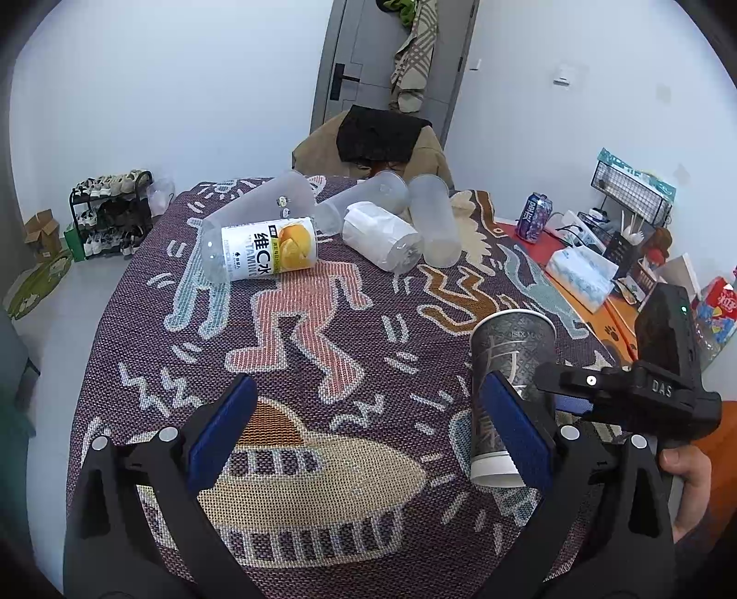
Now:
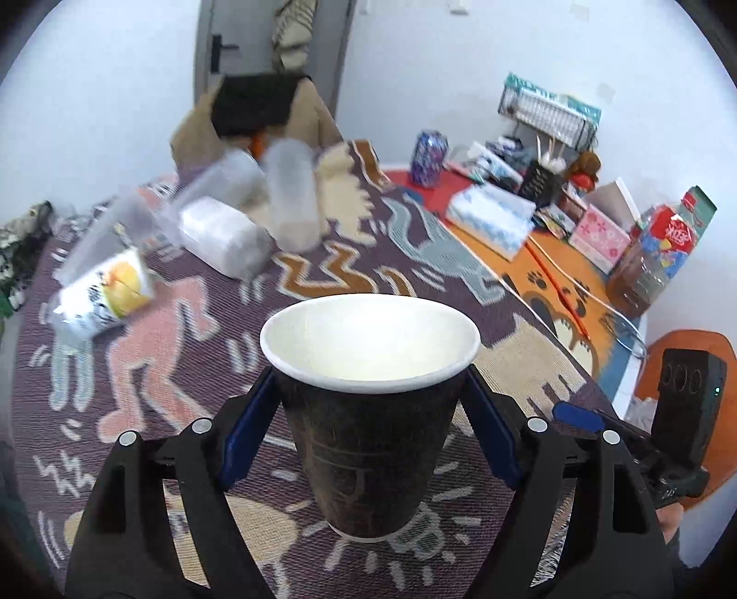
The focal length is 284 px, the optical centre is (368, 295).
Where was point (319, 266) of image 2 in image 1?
[455, 281]
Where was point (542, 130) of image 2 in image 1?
[627, 205]
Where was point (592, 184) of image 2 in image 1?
[663, 259]
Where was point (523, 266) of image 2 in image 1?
[602, 320]
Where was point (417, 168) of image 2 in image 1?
[525, 224]
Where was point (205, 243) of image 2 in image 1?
[373, 236]
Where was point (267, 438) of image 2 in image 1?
[413, 396]
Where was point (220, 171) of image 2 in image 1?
[378, 183]
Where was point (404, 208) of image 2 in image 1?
[514, 254]
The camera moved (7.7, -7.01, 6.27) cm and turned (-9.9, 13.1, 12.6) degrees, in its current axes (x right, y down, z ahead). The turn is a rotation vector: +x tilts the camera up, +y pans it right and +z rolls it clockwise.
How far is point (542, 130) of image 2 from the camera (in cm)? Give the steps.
Match in image 1: (627, 205)
Lens distortion: too large to triangulate
Estimated depth ≈ 54.4 cm
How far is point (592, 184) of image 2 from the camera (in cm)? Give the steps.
Match in image 1: (663, 259)
Lens distortion: too large to triangulate
Estimated depth ≈ 53.2 cm
